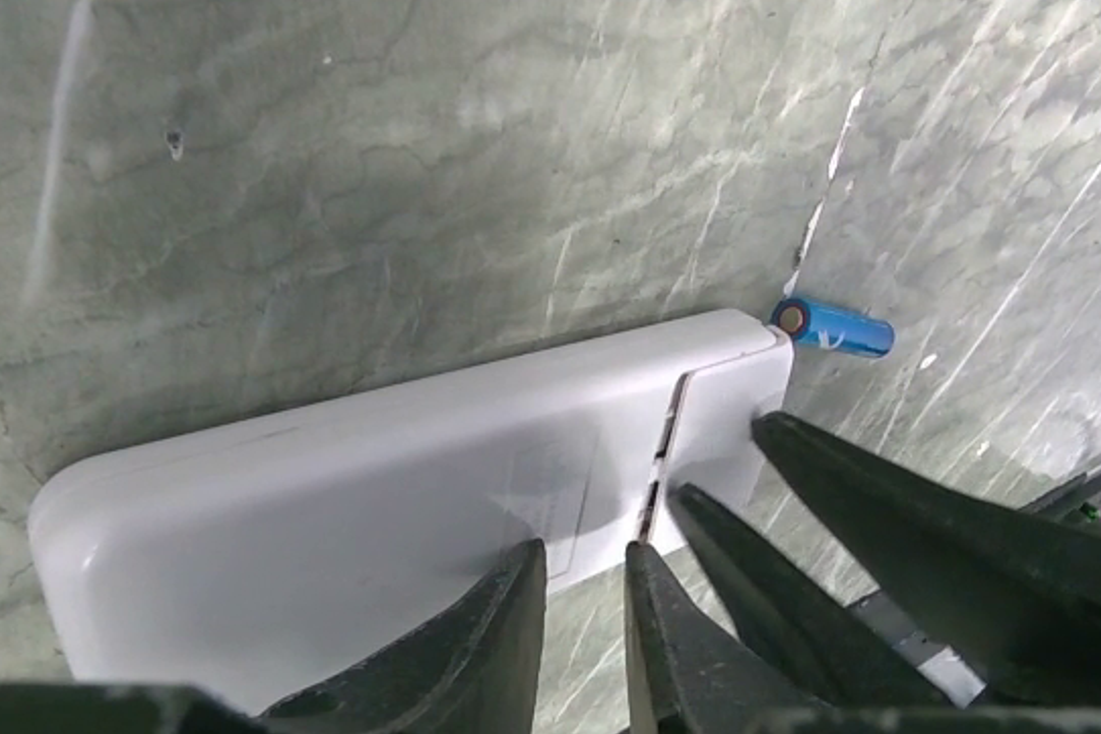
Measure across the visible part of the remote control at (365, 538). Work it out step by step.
Physical span ≈ 12.9 cm
Edge pixels: (50, 613), (753, 447)
Apparent span = √((753 - 50)² + (613 - 447)²) = 722 px
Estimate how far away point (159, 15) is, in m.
0.083
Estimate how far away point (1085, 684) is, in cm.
13.1
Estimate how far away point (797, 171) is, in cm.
16.0
